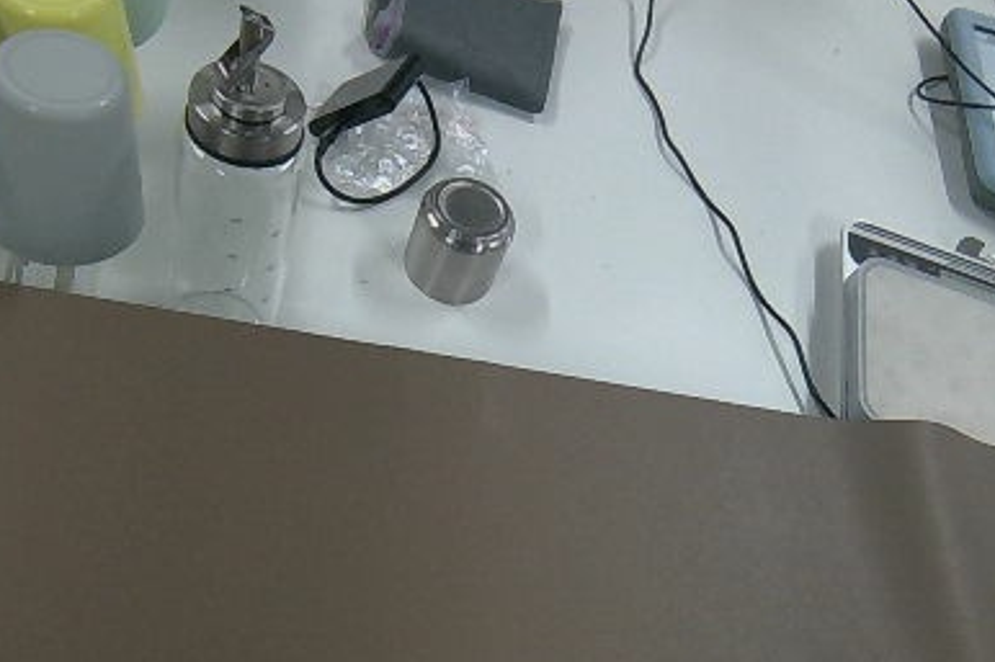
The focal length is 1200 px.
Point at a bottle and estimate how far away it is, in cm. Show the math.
Position in the image: (246, 106)
Endpoints: (185, 155), (297, 170)
Apparent size = √((297 - 185)² + (170 - 155)²) = 113 px
Actual size ≈ 4.9 cm
Depth = focal length · actual size / apparent size = 1200 · 4.9 / 113 = 52.0 cm
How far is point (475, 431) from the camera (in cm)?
54.5
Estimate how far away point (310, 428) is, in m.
0.519
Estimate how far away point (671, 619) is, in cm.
52.8
